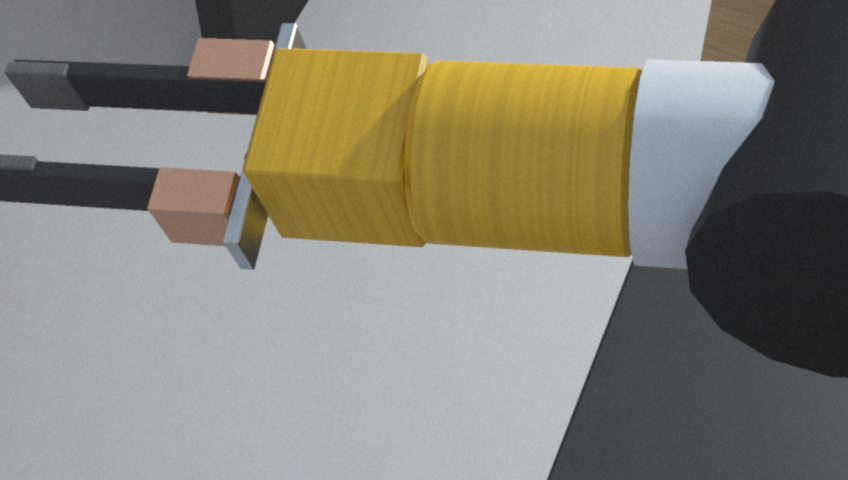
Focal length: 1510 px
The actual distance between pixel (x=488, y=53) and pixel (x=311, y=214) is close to 1750 mm.
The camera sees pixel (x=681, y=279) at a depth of 894 mm.
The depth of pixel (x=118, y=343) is 1950 mm.
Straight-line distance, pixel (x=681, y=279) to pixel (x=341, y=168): 430 mm.
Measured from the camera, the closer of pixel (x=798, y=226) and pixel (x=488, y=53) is pixel (x=798, y=226).
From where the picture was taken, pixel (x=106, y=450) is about 1855 mm away.
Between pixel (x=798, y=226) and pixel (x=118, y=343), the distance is 1591 mm.
